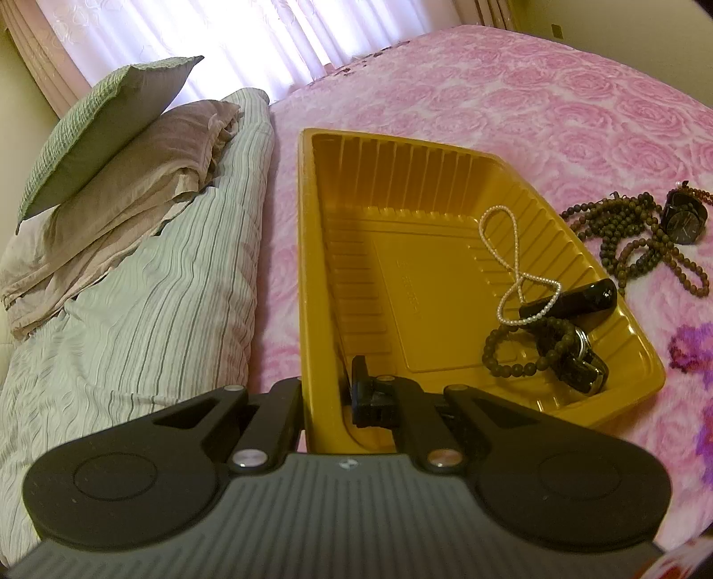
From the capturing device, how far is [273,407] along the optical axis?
0.084 meters

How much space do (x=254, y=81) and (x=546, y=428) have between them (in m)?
1.990

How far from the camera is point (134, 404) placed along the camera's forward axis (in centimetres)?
20.7

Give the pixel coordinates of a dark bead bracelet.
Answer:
[508,356]

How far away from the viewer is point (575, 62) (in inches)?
18.41

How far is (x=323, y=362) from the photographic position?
117 mm

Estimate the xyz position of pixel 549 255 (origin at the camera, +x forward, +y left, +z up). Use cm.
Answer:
(23.0, -16.0, 2.3)

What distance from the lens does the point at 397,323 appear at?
0.705ft

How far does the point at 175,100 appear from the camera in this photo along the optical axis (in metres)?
1.528

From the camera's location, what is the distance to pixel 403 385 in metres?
0.100

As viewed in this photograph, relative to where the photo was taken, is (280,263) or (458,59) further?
(458,59)

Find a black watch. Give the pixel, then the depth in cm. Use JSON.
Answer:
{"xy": [579, 369], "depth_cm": 16.1}

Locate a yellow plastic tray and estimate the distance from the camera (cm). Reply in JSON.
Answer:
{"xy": [311, 267], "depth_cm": 15.1}

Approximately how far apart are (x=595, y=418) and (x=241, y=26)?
1990mm

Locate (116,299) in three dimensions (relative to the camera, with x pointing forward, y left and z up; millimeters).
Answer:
(377, 319, -22)

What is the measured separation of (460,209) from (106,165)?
59.9cm

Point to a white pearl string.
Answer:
(512, 258)

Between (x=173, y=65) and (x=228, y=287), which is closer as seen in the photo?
(x=228, y=287)

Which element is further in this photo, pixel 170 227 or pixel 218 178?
pixel 218 178

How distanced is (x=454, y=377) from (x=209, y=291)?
0.242m

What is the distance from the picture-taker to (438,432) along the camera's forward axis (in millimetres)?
69
